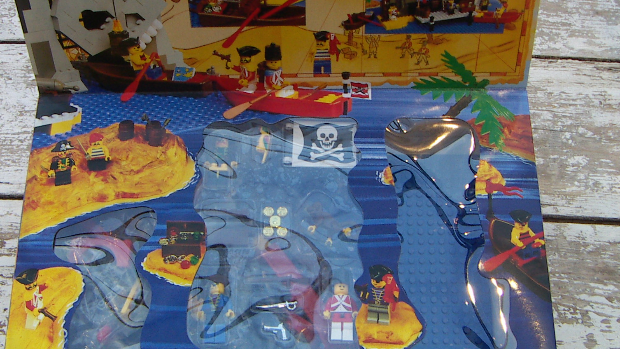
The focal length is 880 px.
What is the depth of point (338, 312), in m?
0.633
